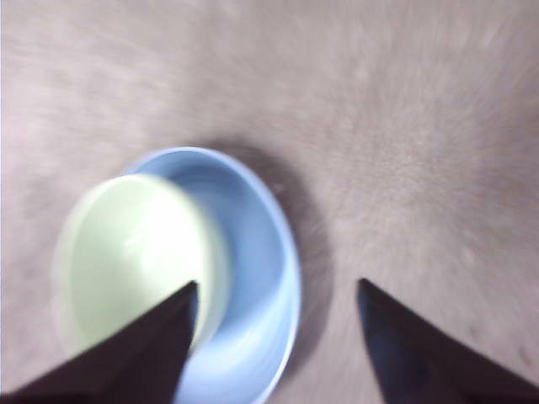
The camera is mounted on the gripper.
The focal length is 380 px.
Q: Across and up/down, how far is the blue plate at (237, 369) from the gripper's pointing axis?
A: Left 27 millimetres, down 126 millimetres.
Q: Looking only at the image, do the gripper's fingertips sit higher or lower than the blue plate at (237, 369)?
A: Higher.
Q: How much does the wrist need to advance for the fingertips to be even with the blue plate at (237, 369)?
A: Approximately 93 millimetres.
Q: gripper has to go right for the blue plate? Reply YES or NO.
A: NO
